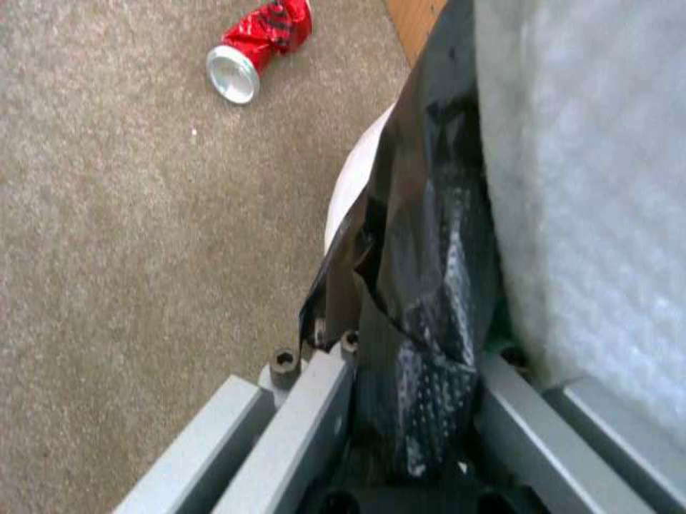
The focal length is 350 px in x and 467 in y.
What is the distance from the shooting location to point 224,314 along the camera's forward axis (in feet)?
1.115

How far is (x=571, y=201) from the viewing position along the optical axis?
6.6 cm

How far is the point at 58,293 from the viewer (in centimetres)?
30.0

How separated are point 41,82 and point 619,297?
1.443 feet

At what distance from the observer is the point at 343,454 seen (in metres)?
0.086

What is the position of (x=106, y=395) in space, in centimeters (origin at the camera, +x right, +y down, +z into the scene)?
(-20.4, 9.1, 29.9)

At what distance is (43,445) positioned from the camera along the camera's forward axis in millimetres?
280

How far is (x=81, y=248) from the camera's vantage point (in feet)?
1.019

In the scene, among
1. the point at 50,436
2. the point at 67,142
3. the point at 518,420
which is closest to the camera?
the point at 518,420

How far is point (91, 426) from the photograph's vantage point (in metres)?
0.291

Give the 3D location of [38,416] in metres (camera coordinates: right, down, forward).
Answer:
(-0.248, 0.099, 0.282)

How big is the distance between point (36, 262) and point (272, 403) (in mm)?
329

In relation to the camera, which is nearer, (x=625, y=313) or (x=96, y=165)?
(x=625, y=313)

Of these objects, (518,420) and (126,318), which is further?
(126,318)

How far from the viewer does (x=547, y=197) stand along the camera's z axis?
0.066 metres

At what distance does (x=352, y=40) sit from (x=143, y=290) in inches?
12.84

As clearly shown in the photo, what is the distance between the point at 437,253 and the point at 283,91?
368 millimetres

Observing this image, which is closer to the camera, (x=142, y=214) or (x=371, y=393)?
(x=371, y=393)

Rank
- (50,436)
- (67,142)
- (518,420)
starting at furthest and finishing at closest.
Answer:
1. (67,142)
2. (50,436)
3. (518,420)

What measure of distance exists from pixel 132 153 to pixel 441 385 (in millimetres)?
361

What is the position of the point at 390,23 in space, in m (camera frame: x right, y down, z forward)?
(0.065, -0.233, 0.465)

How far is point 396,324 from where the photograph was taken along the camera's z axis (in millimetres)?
75
